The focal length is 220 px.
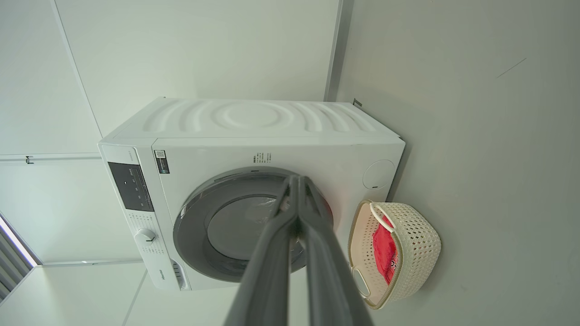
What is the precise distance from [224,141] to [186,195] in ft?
0.575

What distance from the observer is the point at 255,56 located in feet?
3.032

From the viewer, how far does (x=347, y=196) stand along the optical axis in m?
0.641

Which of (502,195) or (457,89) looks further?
(457,89)

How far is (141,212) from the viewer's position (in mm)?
605

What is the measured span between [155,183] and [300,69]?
759 millimetres

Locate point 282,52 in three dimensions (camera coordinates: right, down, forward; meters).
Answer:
(-0.028, -0.538, 0.934)

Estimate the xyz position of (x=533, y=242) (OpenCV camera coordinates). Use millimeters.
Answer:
(350, 89, 298)

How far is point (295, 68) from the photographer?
3.201 feet

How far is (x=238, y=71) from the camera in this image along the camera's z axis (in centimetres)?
94.4

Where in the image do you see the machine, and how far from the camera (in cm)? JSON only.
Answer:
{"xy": [253, 131], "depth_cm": 58.4}

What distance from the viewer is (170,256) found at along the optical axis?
69.3 cm

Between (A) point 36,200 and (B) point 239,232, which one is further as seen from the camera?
(A) point 36,200

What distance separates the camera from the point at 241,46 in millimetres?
896

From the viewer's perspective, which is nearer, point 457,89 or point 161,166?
point 457,89

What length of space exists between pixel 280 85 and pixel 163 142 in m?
0.654

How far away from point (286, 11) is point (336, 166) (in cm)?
69.2

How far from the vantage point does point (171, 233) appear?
64.8 cm
